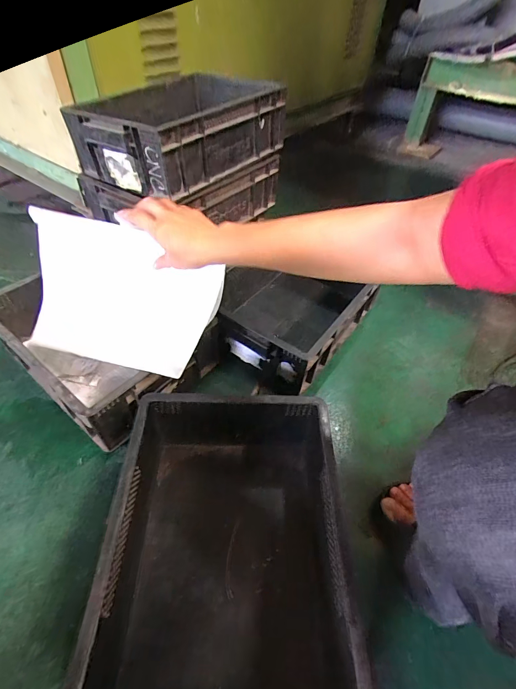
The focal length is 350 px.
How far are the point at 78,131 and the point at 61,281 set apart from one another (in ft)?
0.872

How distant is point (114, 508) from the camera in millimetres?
377

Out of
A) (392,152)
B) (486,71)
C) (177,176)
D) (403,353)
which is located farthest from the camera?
(392,152)

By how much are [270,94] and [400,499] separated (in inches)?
28.45

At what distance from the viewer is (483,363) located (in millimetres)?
683

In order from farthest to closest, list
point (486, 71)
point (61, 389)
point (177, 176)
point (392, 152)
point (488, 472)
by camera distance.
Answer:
1. point (392, 152)
2. point (486, 71)
3. point (177, 176)
4. point (61, 389)
5. point (488, 472)

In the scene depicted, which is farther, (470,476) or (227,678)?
(227,678)

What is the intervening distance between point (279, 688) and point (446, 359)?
1.915 ft

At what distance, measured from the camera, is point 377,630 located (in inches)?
15.89

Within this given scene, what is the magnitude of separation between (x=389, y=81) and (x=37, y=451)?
1954 millimetres

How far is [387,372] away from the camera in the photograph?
2.201ft

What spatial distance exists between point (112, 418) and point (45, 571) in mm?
194

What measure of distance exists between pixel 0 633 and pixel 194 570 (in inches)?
8.44

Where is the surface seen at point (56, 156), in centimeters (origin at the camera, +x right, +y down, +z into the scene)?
(-40.6, -37.9, 71.4)

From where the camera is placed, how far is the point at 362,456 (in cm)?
55.3

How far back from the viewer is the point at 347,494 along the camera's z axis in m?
0.519

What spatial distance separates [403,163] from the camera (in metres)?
1.471

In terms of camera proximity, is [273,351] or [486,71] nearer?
[273,351]

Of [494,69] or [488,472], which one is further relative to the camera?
[494,69]

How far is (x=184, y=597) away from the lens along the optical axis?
421 mm

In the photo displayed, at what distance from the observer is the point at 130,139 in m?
0.536

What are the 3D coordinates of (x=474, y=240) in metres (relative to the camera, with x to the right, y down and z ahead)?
(0.149, -0.071, 0.244)

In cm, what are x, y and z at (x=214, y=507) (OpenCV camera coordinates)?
(-6.1, 22.6, 49.2)
